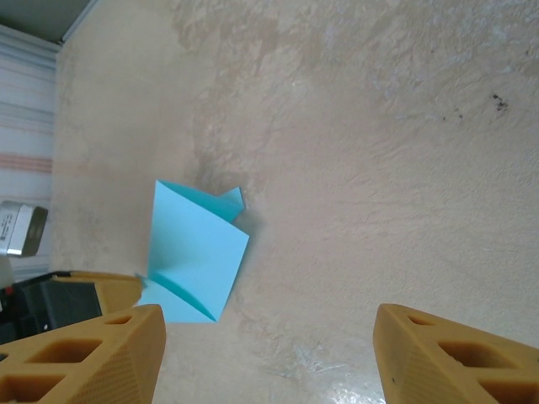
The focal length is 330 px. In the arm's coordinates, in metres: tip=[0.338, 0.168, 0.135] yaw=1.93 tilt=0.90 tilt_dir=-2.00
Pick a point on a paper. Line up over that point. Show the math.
Paper: pixel (195, 252)
Going straight down, the gripper lands at: (417, 280)
Gap right in the image ≈ -0.180 m
Gap up in the image ≈ 0.011 m
Image right, in the arm's axes = (cos(yaw), sin(yaw)) = (cos(1.93), sin(1.93)) = (-0.352, 0.936)
Image up, in the arm's axes = (-sin(yaw), cos(yaw)) = (-0.936, -0.352)
Move = gap right * image right + gap up * image up = -0.180 * (-0.352, 0.936) + 0.011 * (-0.936, -0.352) = (0.053, -0.172) m
New position = tip + move = (0.338, 0.168) + (0.053, -0.172) = (0.391, -0.004) m
Length of the move = sqrt(0.053^2 + (-0.172)^2) = 0.180 m
Lined up already (within 0.02 m)? 0.180 >= 0.02, so no
